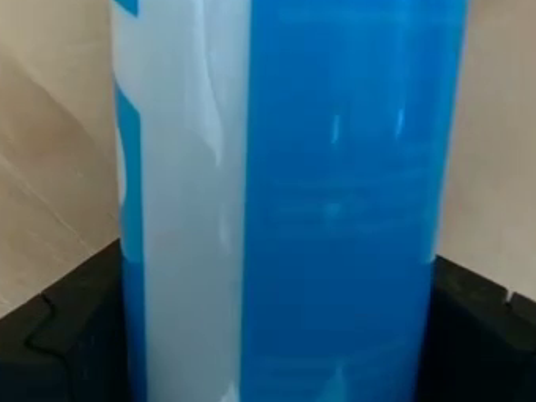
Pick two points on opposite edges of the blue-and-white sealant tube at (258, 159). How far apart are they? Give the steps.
Actual size: about 4.5 cm
Endpoints: (119, 159), (446, 159)
Size in pixels = 446 - 119 = 327 px
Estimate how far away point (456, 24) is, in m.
0.065
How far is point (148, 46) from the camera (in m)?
0.063
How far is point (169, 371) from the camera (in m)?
0.071
